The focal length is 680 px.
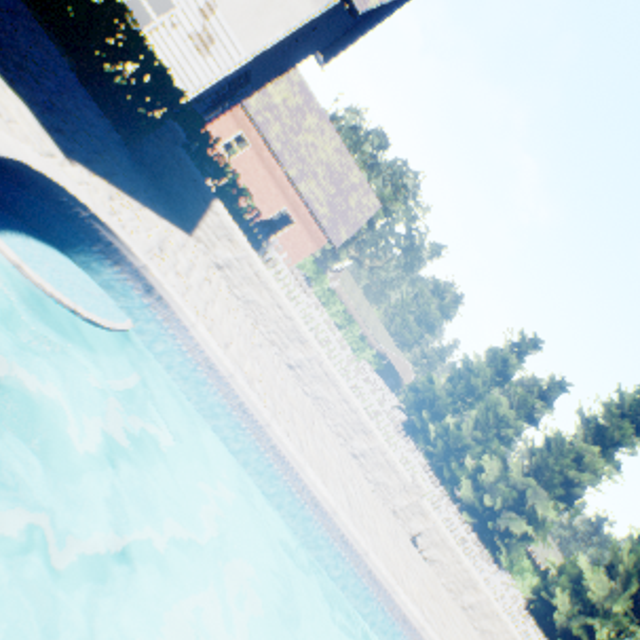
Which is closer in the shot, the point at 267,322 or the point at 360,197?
the point at 267,322

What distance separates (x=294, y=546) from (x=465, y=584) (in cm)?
786

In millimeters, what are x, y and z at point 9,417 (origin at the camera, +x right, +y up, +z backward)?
(-2737, -900, -6361)

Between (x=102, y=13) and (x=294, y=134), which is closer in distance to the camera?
(x=102, y=13)

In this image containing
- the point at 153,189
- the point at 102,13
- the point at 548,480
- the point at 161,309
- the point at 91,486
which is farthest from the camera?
the point at 548,480

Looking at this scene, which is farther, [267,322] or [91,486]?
[267,322]

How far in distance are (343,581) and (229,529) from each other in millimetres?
1915

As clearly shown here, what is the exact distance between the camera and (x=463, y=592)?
1581 centimetres

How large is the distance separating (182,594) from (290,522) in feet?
5.63

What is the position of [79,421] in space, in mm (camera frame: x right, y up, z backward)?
(-2529, -1118, -7513)

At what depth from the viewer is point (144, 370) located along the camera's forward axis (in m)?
9.02

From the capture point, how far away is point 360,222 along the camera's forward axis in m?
45.0

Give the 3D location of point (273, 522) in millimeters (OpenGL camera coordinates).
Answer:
(-620, -2927, -9619)

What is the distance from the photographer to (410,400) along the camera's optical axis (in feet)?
154

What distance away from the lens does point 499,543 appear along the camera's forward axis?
31.4 m

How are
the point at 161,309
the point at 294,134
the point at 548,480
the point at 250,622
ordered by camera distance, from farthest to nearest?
the point at 294,134 → the point at 548,480 → the point at 250,622 → the point at 161,309

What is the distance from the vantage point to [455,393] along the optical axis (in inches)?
1839

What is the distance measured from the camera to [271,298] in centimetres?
1399

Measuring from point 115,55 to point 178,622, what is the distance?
42.8 feet

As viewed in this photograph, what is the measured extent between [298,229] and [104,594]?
35570mm

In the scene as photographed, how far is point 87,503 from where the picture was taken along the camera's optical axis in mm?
7591

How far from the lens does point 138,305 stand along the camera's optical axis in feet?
28.8

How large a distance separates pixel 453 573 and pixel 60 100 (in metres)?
12.7
